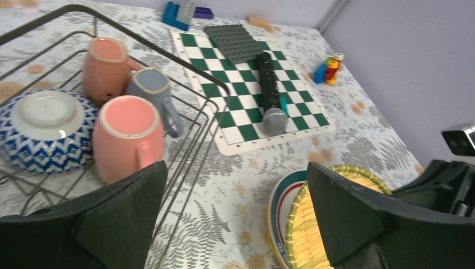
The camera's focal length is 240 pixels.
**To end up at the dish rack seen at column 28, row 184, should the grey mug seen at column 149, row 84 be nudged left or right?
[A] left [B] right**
[A] left

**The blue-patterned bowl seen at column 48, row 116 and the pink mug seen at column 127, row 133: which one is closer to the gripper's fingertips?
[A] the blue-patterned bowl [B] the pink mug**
[B] the pink mug

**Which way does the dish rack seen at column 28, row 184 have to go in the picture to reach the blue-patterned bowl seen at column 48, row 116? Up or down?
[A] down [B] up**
[B] up

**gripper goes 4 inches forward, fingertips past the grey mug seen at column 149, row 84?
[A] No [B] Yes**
[A] No

